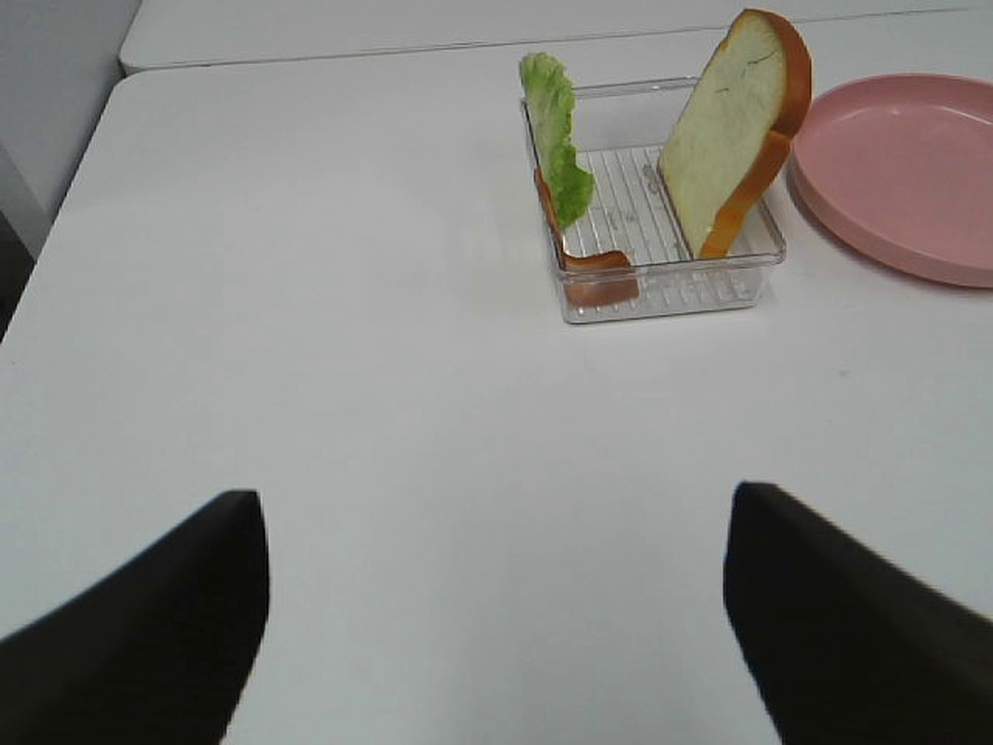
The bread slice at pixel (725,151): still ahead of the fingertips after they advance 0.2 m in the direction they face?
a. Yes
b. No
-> a
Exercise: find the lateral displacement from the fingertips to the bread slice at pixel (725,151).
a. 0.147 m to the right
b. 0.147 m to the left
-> a
